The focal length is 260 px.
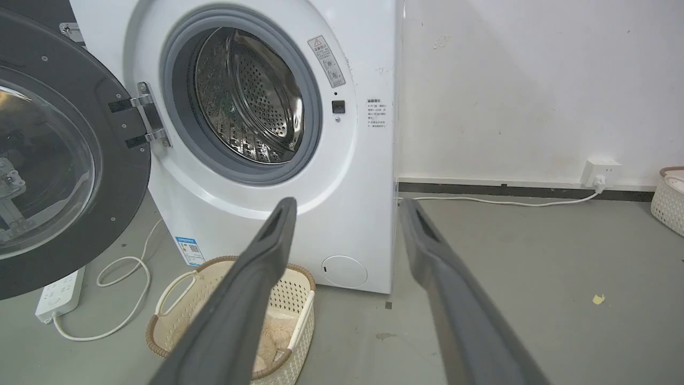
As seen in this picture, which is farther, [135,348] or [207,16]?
[135,348]

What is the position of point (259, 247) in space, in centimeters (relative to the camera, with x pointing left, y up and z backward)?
(2.6, -1.9, -8.5)

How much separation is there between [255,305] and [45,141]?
59.5cm

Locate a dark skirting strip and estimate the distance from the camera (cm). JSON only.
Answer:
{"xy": [507, 190], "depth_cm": 99.6}

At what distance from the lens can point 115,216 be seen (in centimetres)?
53.0

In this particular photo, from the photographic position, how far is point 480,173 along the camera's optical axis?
99.5 centimetres

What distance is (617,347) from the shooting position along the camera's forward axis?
50.9 cm

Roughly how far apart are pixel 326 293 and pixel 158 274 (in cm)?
55.1

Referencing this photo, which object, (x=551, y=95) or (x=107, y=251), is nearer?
(x=551, y=95)

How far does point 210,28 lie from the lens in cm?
44.9

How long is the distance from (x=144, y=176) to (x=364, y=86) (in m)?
0.502

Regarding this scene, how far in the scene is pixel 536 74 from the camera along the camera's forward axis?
0.794 meters

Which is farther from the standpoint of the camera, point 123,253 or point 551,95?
point 123,253

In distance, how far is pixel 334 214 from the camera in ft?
1.830

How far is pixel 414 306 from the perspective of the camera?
65.0 centimetres

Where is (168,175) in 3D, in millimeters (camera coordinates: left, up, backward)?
(410, 31, -619)

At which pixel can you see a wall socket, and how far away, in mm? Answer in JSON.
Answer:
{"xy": [600, 172], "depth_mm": 860}

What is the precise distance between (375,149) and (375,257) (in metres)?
0.260

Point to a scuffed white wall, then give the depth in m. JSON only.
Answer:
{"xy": [507, 80], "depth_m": 0.822}

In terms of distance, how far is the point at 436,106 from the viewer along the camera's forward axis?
91.2 centimetres
